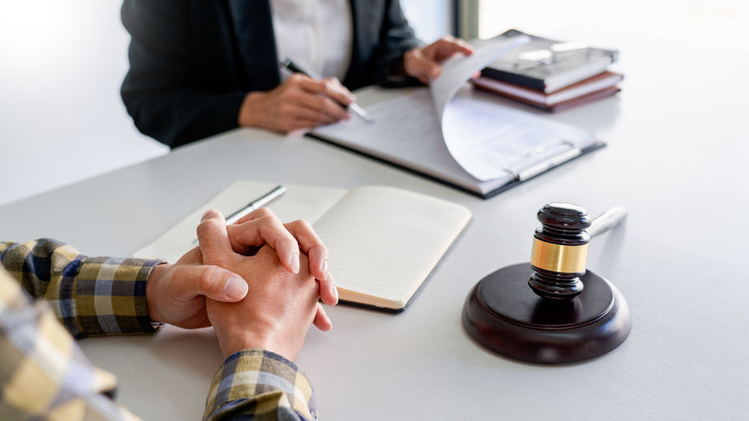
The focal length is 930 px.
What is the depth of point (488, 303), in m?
0.645
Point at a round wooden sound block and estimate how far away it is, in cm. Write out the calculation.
Position in the image: (545, 318)
Edges: (462, 311), (630, 326)
Apparent size = sqrt((630 - 462)**2 + (326 - 311)**2) = 169 px
True size ~ 11.4 cm
Depth = focal length * true size / apparent size = 930 * 11.4 / 169 = 62.7 cm
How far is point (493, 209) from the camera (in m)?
0.792
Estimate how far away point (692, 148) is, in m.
0.875
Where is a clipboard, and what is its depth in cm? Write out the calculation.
Position in the image: (449, 183)
Edges: (306, 135), (603, 147)
Apparent size = sqrt((603 - 306)**2 + (147 - 135)**2) = 297 px
True size ~ 27.1 cm
Depth = focal length * true size / apparent size = 930 * 27.1 / 297 = 84.9 cm
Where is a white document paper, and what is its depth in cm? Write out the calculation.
Position in the image: (459, 128)
Edges: (318, 128), (593, 135)
Apparent size = sqrt((593 - 318)**2 + (135 - 128)**2) = 275 px
True size ~ 26.9 cm
Depth = focal length * true size / apparent size = 930 * 26.9 / 275 = 91.0 cm
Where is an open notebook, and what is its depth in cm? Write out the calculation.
Position in the image: (350, 234)
Edges: (136, 251), (448, 244)
Apparent size = sqrt((448 - 136)**2 + (251 - 244)**2) = 312 px
True size ~ 25.1 cm
Depth = focal length * true size / apparent size = 930 * 25.1 / 312 = 74.8 cm
